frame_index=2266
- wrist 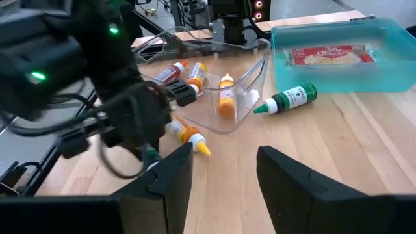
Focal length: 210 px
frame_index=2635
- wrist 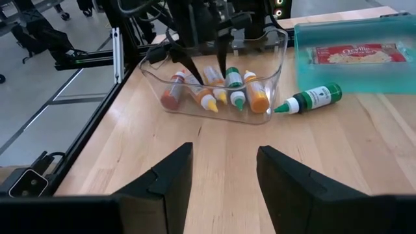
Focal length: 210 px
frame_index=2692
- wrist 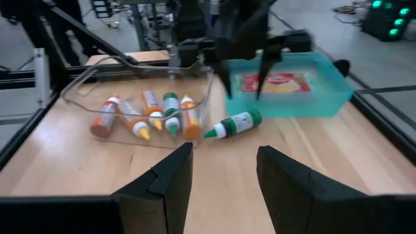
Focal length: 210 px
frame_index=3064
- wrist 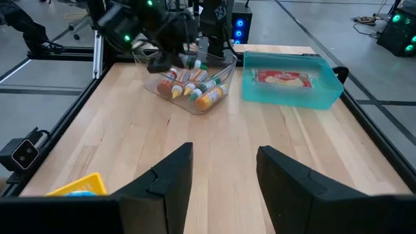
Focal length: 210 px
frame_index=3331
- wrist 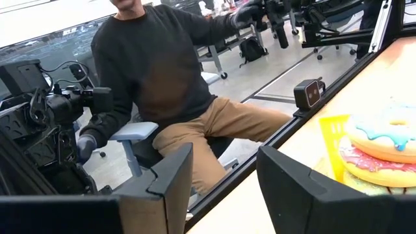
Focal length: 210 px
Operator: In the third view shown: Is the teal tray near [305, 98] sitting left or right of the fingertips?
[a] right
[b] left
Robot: [a] right
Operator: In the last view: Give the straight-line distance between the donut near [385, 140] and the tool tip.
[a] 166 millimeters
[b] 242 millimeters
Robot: [a] 166 millimeters
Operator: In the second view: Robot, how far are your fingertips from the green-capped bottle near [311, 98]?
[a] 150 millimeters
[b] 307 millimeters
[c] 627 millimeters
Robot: [b] 307 millimeters
